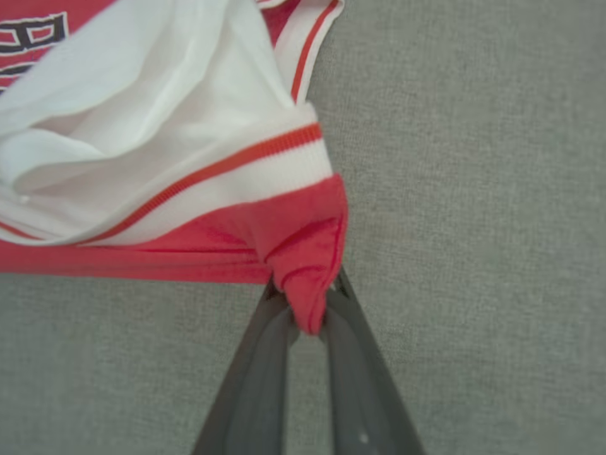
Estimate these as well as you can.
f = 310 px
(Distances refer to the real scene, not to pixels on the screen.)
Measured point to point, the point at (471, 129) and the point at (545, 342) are 4.0 in apart.
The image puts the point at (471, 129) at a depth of 5.9 in.
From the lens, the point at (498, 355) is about 5.3 in away.
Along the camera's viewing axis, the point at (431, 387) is 5.2 in out.
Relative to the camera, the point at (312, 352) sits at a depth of 5.3 in.
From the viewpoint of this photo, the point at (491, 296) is 5.4 in away.
